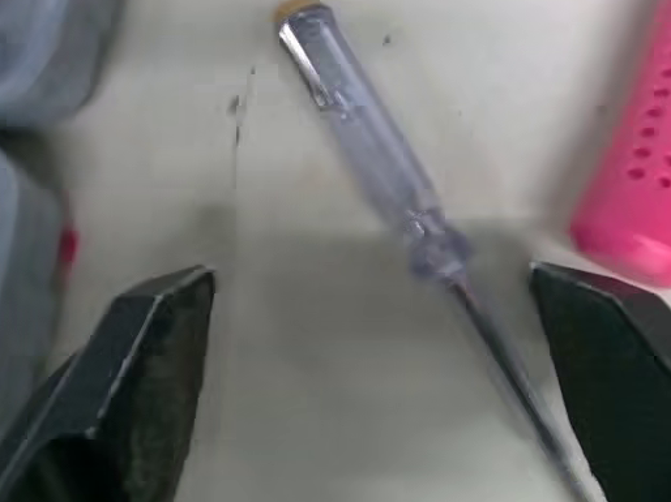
- How far back from the lens is the spot at pixel 618,209? In centimetres, please. A rough figure will do. Just the number.
= 9
- What's the range from the camera to the spot at pixel 424,201? In centimetres, please. A rough figure will do. Just the number.
= 11
- Please tell me the depth of the spot at pixel 278,146 as seen from the camera. In centimetres, please. A rough figure will do. Just the number.
= 11
- Distance, the spot at pixel 507,112 to the spot at pixel 221,324? In centimetres, please. A rough figure will do. Just the number.
= 8
